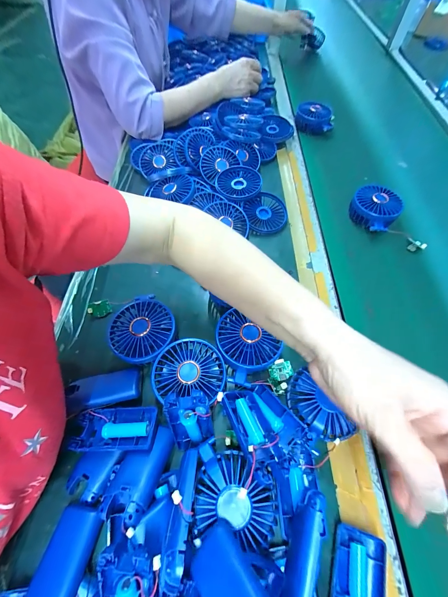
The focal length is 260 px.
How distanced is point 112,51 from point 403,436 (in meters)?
0.73

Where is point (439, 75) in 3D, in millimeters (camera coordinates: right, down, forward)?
(698, -723, 831)

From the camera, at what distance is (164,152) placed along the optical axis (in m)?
0.55

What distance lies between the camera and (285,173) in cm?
58.2

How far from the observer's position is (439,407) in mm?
162

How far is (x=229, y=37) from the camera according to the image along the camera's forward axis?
739 millimetres

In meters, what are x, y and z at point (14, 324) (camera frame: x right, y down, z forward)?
(-0.172, 0.022, 0.211)

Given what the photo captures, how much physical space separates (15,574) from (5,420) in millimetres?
186

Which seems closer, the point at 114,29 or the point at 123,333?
the point at 123,333

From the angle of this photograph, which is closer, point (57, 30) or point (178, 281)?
point (178, 281)

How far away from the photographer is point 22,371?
216mm

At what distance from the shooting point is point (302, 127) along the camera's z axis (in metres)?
0.63

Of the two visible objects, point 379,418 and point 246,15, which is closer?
point 379,418

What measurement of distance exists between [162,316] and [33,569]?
0.28m

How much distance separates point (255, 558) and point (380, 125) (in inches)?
39.16

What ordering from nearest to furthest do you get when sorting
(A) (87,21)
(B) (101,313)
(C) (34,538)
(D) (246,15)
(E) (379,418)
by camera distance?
(E) (379,418) < (C) (34,538) < (B) (101,313) < (A) (87,21) < (D) (246,15)

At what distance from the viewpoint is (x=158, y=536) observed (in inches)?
8.98

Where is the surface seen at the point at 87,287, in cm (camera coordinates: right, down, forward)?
(-22.7, -1.9, 42.5)

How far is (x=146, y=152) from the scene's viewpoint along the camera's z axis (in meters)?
0.55

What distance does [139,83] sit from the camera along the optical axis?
53.9 cm

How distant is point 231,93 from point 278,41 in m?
0.41

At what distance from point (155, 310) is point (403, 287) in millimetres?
660

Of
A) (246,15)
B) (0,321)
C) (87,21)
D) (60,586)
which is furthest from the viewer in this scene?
(246,15)
